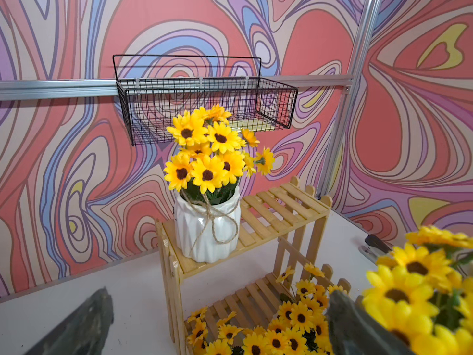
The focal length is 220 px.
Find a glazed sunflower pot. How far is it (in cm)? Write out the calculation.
Position in the image: (208, 251)
Opposite edges: (175, 228), (240, 223)
Size in the image = √((240 − 175)² + (228 − 223)²) = 65 px
Physical size ≈ 8.1 cm
Depth = focal length × physical size ÷ size in the image = 220 × 8.1 ÷ 65 = 27.4 cm
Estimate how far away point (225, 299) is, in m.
0.53
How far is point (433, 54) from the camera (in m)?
0.58
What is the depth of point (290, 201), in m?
0.40
